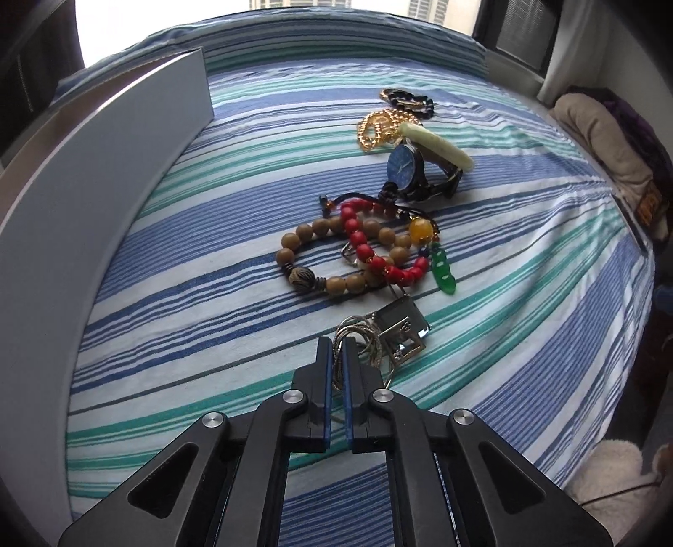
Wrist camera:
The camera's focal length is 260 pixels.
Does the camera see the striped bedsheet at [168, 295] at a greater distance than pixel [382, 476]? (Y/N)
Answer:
Y.
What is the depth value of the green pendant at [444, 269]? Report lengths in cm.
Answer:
About 16.0cm.
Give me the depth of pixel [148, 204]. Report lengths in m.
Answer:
The depth is 0.177m.
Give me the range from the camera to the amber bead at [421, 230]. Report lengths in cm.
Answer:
Close to 16.3cm.
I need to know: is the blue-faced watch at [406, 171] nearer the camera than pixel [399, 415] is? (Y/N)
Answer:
N.
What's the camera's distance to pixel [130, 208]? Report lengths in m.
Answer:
It's 0.159m away.
